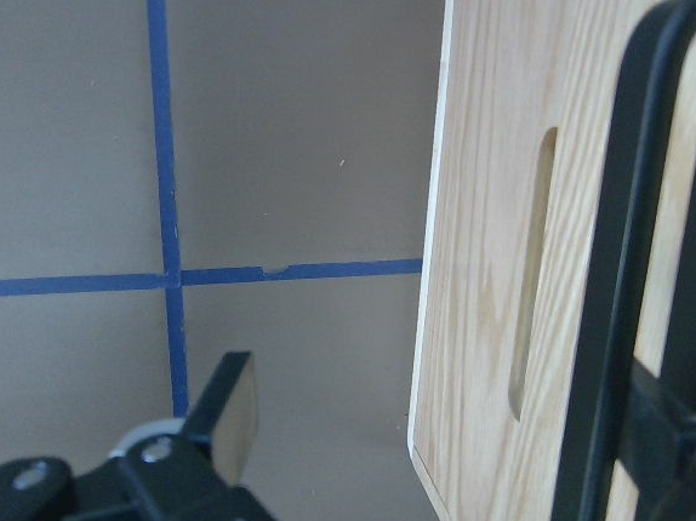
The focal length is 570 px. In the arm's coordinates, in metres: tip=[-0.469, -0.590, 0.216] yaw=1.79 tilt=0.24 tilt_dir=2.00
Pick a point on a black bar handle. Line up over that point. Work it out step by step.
Black bar handle: at (615, 221)
Going straight down, the gripper lands at: (332, 239)
Offset right in the image ≈ 0.033 m
Offset up in the image ≈ 0.045 m
Image right, in the arm's axes = (cos(yaw), sin(yaw)) = (cos(1.79), sin(1.79)) = (-0.217, 0.976)
Image up, in the arm's axes = (-sin(yaw), cos(yaw)) = (-0.976, -0.217)
Move = offset right · image right + offset up · image up = 0.033 · (-0.217, 0.976) + 0.045 · (-0.976, -0.217) = (-0.051, 0.022) m
New position = tip + move = (-0.469, -0.590) + (-0.051, 0.022) = (-0.520, -0.568) m
Length of the move = √((-0.051)² + 0.022²) = 0.056 m
Lined up before moving (within 0.02 m)? 0.056 ≥ 0.02, so no
